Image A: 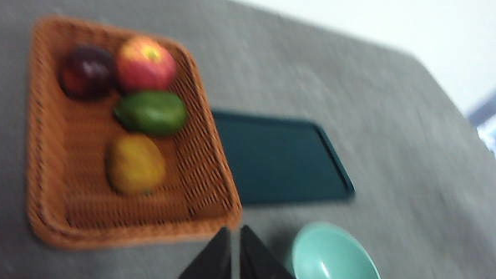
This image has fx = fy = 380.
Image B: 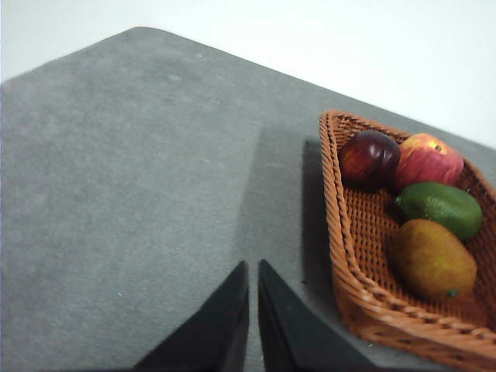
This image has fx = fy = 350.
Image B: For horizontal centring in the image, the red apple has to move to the left.
